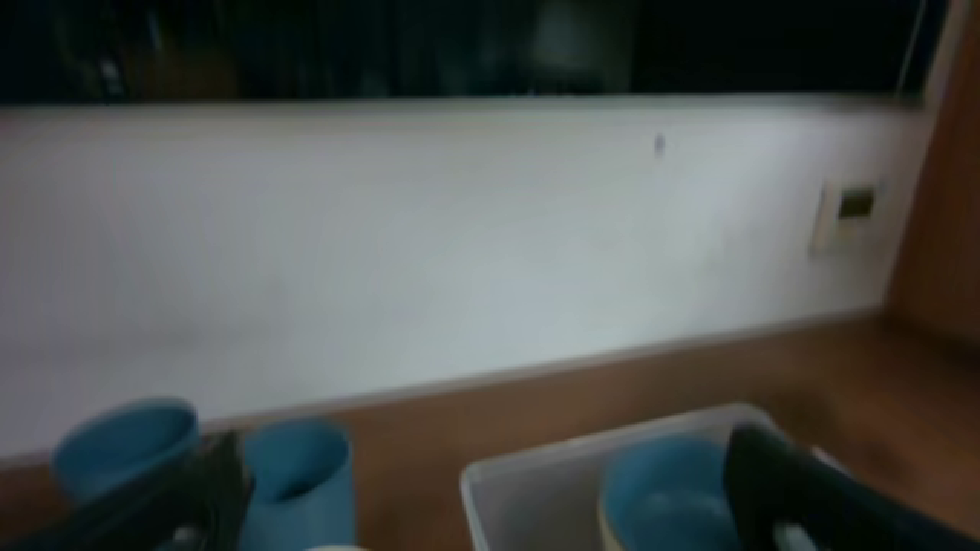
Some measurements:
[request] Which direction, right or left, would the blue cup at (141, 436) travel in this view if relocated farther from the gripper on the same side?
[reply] Left
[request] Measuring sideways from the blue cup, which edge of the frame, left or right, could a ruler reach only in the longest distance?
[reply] Right
